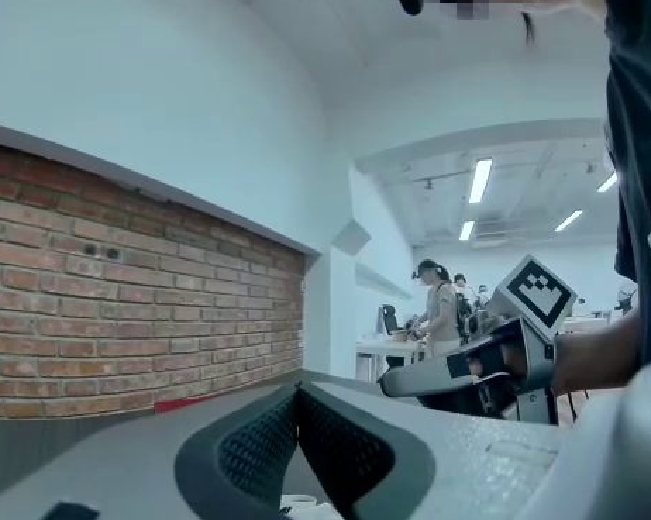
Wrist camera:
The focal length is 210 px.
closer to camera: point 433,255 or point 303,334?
Looks like point 303,334.

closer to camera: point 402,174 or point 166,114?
Looks like point 166,114.

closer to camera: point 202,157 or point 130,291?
Looks like point 130,291.

